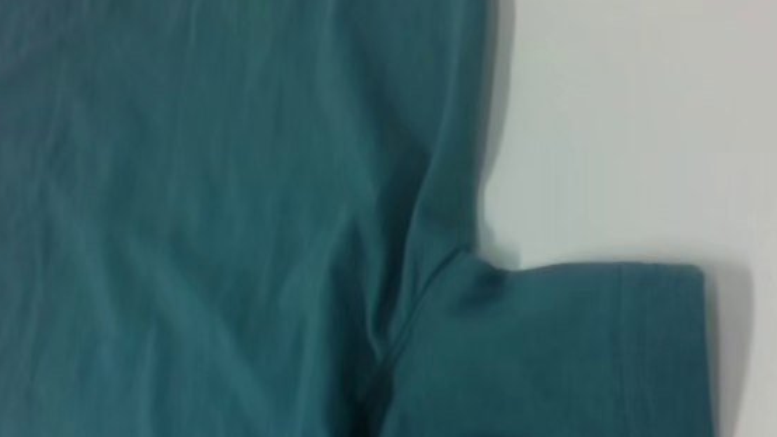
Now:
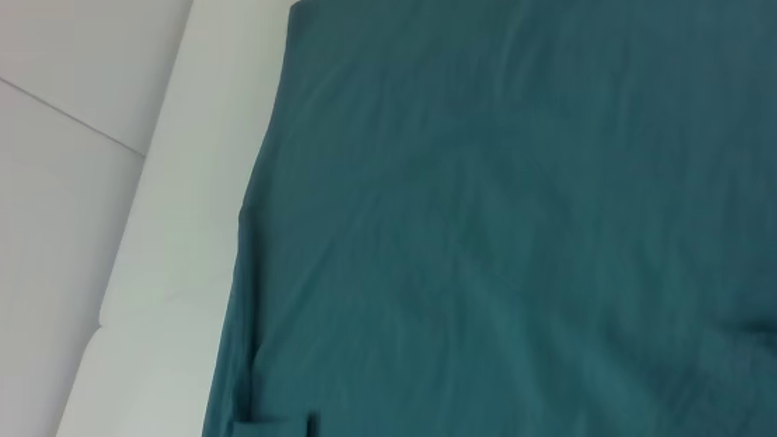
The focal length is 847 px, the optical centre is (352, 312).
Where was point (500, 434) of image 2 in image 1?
[78, 363]
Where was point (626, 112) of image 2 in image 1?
[196, 28]
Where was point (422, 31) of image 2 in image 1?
out of view
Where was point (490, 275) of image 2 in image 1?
[74, 200]
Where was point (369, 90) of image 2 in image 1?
out of view
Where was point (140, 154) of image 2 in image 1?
out of view
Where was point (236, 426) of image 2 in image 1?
out of view
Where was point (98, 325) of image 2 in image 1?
out of view
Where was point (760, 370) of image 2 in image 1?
[295, 267]
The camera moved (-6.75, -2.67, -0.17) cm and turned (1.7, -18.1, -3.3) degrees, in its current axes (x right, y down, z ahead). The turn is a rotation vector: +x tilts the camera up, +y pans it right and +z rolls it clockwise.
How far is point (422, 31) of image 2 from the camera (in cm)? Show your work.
Match in image 1: out of view, so can't triangulate
Estimated depth ≈ 59.4 cm
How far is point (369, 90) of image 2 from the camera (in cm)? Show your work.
Match in image 1: out of view, so can't triangulate
Estimated depth ≈ 62.3 cm
